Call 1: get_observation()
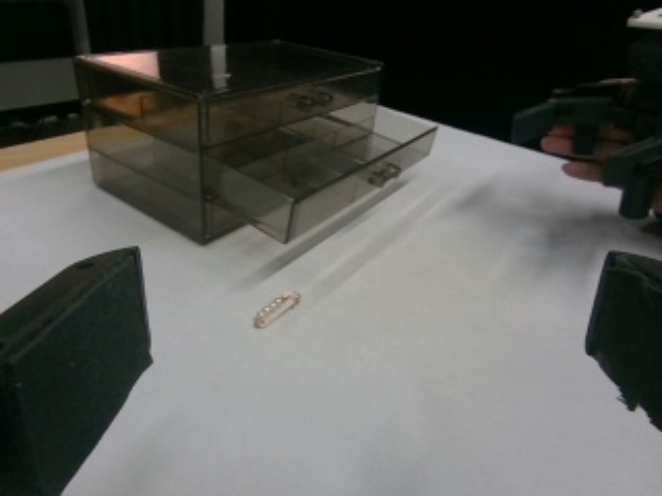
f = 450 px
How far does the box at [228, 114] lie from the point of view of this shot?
approximately 29.0 centimetres
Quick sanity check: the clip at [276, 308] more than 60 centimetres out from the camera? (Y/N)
N
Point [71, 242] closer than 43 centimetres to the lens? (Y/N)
Y
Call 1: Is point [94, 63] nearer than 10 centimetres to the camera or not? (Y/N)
N
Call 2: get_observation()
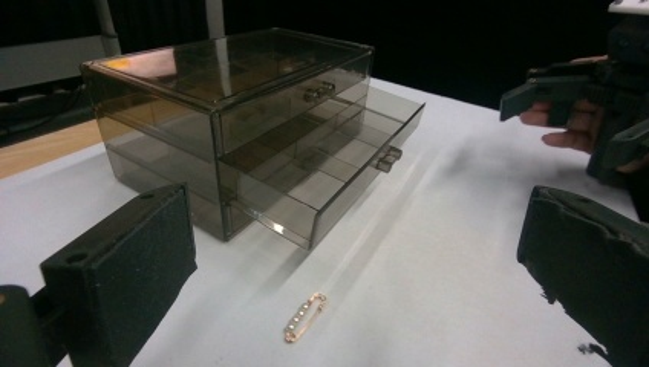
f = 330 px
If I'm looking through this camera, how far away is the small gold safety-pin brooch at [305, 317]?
approximately 20.3 centimetres
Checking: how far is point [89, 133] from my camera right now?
approximately 39.4 centimetres
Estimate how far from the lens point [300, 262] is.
approximately 24.0 centimetres
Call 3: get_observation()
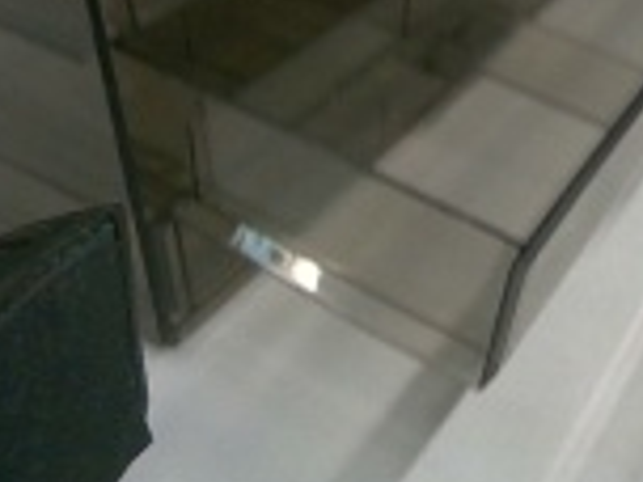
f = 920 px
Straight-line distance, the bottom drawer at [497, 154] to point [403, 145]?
approximately 2.5 centimetres
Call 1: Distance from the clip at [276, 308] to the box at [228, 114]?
approximately 13.0 centimetres
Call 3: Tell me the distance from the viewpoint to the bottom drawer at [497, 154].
approximately 24.4 centimetres
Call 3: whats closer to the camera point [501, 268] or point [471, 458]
point [501, 268]
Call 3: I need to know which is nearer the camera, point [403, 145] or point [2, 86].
point [2, 86]
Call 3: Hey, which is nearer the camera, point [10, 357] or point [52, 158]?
point [10, 357]
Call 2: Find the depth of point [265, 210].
approximately 21.3 centimetres
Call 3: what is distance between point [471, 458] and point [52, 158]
approximately 9.6 centimetres
